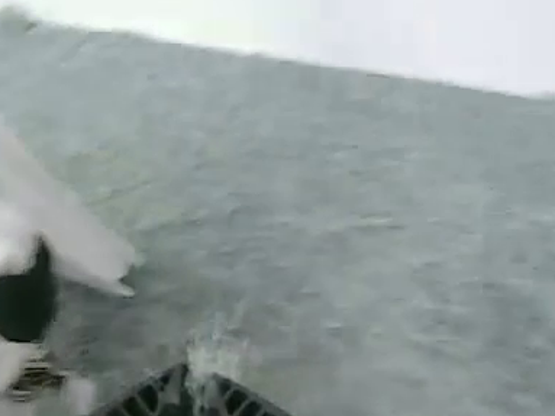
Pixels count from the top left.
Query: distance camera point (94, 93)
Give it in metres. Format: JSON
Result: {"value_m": 0.401}
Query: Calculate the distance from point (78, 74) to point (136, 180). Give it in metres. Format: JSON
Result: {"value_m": 0.122}
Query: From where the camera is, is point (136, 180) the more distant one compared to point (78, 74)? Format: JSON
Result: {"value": false}
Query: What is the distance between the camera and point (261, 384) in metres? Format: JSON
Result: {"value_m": 0.244}
